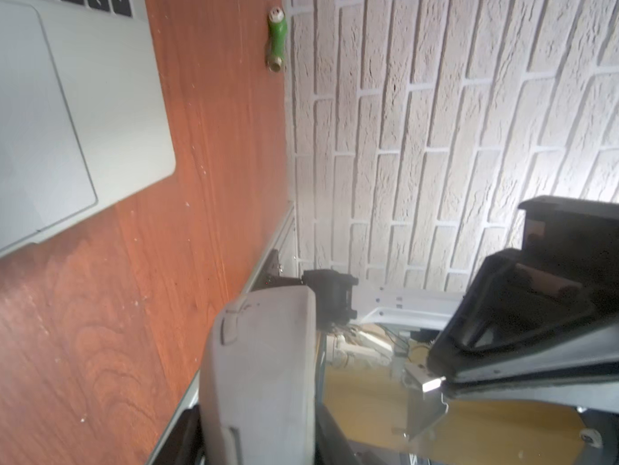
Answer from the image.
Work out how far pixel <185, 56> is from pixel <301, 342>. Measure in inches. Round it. roughly 10in
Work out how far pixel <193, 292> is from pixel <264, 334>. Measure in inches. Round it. roughly 9in
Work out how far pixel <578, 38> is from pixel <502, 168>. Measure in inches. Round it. roughly 8in
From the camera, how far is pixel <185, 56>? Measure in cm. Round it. The depth is 25cm.
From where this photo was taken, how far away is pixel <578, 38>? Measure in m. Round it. The camera is 0.57m from pixel <578, 38>.
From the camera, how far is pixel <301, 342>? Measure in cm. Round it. That's 8cm.
